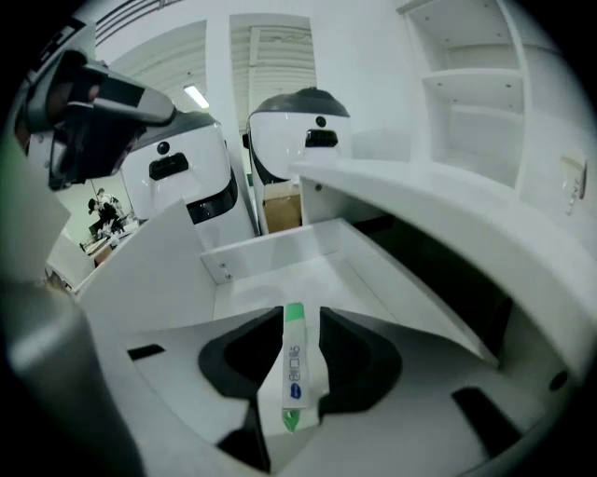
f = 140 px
Of the spot at (358, 295) and the spot at (207, 187), which lies nearer to the camera? Tell me briefly.
The spot at (358, 295).
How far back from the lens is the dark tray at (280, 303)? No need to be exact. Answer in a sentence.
This image doesn't seem to have a dark tray in it.
